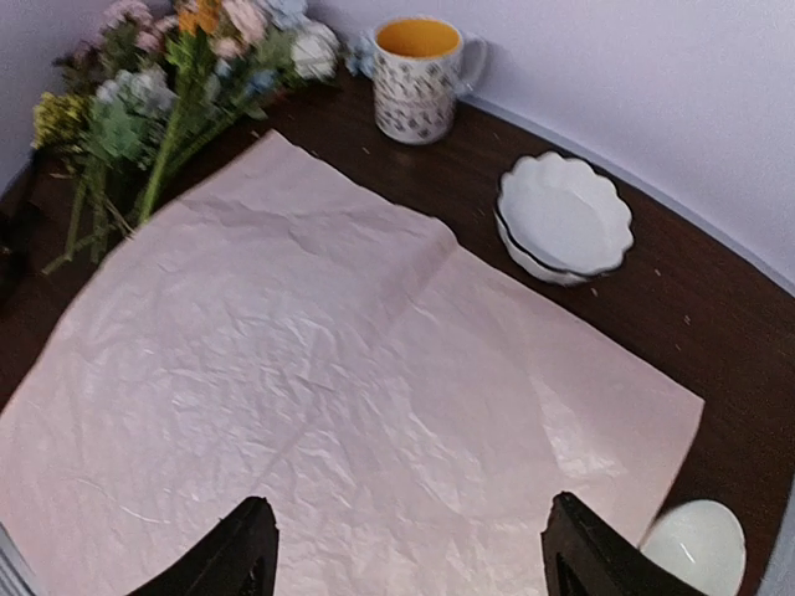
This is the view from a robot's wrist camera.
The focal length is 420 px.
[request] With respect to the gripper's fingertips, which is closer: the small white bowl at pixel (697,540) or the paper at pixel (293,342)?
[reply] The paper.
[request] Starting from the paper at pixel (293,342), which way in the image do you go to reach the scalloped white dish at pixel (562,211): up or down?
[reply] Up.
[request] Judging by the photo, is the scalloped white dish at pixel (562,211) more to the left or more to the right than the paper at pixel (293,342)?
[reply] Right.
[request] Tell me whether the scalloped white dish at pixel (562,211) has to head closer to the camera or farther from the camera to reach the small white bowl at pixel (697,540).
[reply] Closer.
